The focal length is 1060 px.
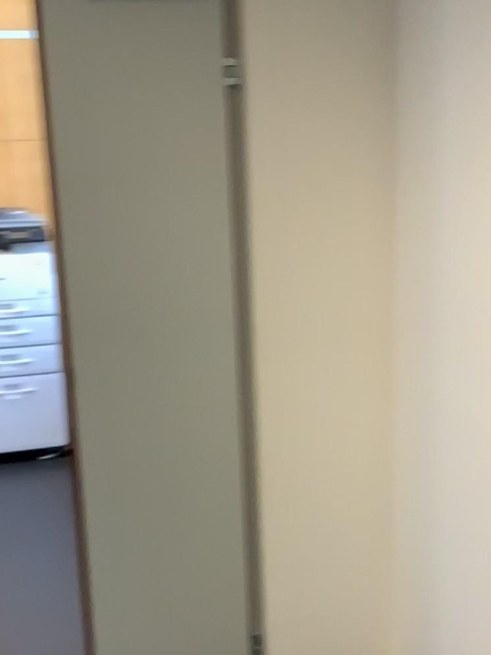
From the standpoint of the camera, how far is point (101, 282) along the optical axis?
8.53ft

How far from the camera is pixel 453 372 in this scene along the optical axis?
2.47 meters

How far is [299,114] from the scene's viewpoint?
2.67 m

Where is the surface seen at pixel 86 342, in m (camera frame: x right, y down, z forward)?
(-0.39, 0.04, 2.62)

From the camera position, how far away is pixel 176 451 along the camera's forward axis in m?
2.72

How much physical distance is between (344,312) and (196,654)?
1.01m

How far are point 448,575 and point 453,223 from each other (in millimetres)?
866

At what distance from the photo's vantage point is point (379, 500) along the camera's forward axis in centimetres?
290

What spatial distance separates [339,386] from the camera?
2824mm

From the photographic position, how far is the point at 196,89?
2.58m

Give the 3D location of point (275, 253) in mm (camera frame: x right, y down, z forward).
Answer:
(77, -189, 2719)

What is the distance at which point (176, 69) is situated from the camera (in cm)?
256

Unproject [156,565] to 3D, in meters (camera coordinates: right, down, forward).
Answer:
(-0.23, 0.62, 2.76)

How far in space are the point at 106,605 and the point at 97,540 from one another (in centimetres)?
18

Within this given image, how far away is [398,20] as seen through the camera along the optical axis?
8.60 feet
